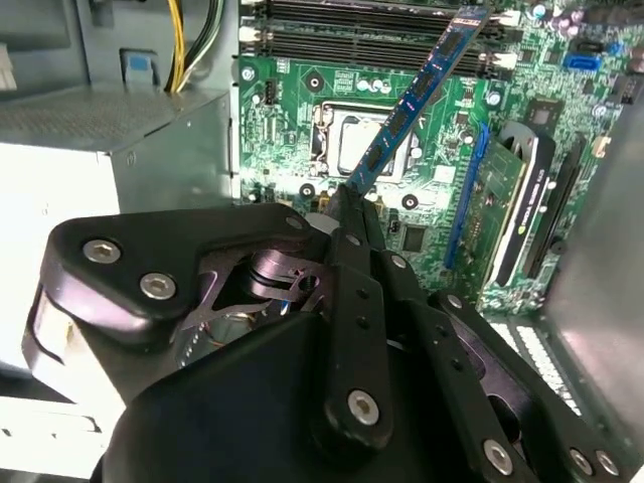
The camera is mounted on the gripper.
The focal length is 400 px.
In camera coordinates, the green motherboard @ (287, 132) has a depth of 27.2 centimetres.
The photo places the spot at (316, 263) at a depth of 11.7 centimetres.
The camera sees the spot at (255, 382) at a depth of 6.7 centimetres.
